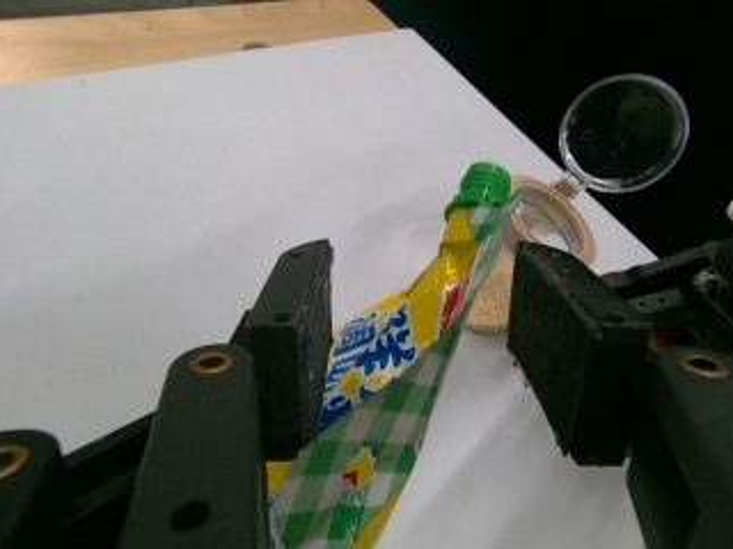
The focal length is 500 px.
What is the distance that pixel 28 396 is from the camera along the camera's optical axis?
0.232 m

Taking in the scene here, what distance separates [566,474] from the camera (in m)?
0.343

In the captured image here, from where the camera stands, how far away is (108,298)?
27.5cm

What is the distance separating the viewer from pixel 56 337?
9.90 inches

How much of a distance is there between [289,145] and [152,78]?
4.51 inches

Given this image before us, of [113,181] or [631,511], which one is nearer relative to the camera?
[113,181]

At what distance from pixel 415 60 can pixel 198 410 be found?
0.594m

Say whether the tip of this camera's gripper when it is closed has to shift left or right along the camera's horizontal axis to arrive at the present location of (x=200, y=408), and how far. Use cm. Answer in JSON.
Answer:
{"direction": "left", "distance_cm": 3.2}

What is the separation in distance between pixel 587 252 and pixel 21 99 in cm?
38.5

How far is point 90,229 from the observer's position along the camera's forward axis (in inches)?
11.53

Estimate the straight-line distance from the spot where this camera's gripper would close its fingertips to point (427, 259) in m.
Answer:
0.294

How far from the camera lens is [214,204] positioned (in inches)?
13.48

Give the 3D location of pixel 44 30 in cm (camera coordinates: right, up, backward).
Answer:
(-25.4, 19.3, -39.3)

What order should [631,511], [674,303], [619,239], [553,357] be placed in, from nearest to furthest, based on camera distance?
[553,357]
[674,303]
[631,511]
[619,239]

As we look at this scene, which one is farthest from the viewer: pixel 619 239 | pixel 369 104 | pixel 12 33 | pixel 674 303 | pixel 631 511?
pixel 619 239

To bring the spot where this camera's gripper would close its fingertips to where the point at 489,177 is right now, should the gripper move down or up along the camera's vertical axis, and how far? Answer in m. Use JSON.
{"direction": "up", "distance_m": 0.035}

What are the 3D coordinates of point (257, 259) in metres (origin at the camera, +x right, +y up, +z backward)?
(-0.072, 0.010, -0.332)

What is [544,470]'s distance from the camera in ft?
1.105

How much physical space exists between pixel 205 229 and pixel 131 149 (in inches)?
3.06

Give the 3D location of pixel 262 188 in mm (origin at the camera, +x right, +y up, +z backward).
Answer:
(-77, 64, -370)

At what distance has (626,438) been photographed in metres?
0.076

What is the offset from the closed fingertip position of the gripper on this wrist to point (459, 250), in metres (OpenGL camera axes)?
(0.018, 0.010, -0.044)

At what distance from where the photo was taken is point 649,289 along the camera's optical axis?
25.6 centimetres

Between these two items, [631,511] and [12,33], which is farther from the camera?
[12,33]

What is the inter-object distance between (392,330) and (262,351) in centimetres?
8.2

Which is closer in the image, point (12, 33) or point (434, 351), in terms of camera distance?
point (434, 351)

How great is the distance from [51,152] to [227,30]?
0.850ft
